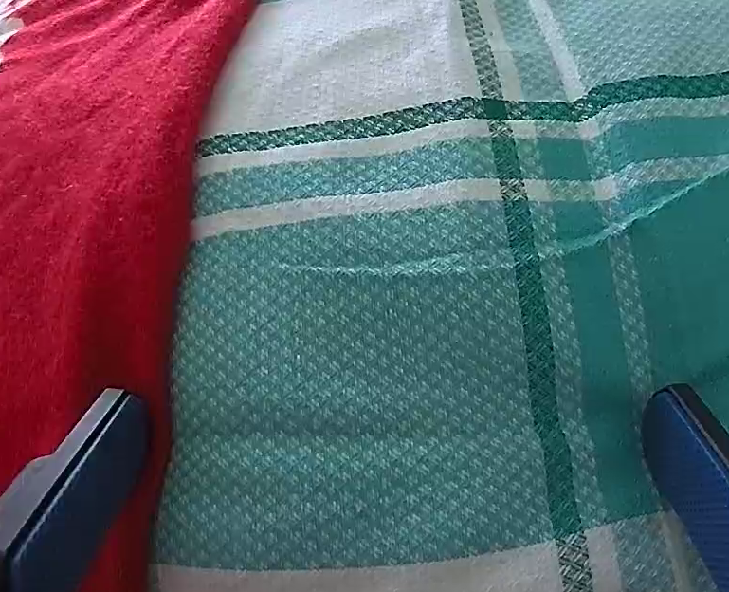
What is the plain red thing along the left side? A piece of red fabric
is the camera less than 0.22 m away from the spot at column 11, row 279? yes
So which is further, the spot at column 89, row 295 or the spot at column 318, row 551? the spot at column 89, row 295
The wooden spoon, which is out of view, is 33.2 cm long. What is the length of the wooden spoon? The wooden spoon is 33.2 cm long.
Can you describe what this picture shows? A close view from between two blue and black gripper fingers shows a green and white checked cloth with red fabric lying along its left side.
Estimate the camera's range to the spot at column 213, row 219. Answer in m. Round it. 0.13 m
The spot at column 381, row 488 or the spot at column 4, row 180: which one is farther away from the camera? the spot at column 4, row 180
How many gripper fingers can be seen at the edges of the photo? Two
